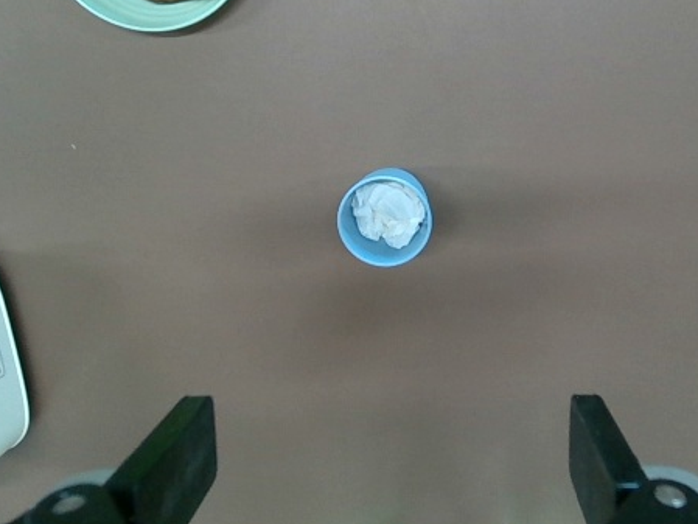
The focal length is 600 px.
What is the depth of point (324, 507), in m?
0.677
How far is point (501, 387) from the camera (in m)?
0.646
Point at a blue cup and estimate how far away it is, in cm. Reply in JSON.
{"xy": [376, 252], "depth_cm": 54.2}
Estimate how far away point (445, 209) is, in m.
0.608
